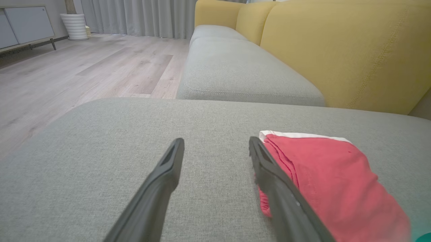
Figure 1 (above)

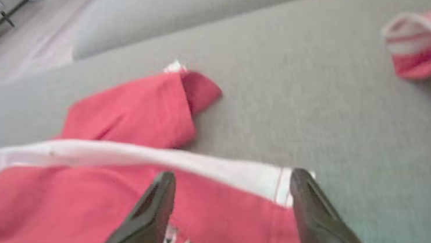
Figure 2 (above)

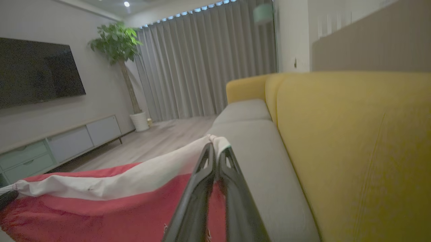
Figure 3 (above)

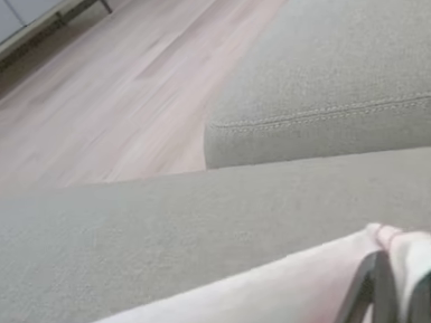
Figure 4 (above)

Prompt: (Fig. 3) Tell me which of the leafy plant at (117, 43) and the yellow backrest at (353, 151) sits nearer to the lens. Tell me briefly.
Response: That's the yellow backrest.

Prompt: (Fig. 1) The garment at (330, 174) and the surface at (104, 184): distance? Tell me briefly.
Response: Looks like 26 cm.

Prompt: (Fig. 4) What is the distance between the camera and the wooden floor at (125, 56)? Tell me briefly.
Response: Somewhere near 233 cm.

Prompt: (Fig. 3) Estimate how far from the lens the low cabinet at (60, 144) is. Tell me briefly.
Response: Depth: 187 cm.

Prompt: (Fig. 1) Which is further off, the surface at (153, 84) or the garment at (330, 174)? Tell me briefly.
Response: The surface at (153, 84), it's more distant.

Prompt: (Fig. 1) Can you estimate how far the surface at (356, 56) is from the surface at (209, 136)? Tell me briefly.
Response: Roughly 62 cm.

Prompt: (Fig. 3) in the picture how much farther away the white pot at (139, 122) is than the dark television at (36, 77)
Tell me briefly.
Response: 144 cm behind.

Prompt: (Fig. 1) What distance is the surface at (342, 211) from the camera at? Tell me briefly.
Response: About 15 cm from the camera.

